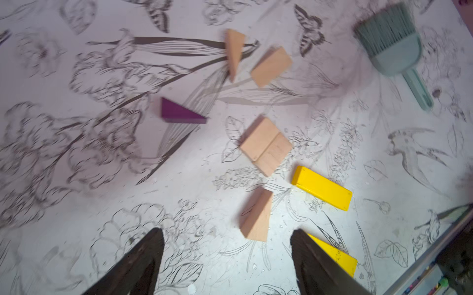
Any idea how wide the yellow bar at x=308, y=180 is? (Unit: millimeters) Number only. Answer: 30
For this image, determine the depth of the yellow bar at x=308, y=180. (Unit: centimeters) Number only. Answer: 24.6
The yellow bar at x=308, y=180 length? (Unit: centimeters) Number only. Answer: 9.6
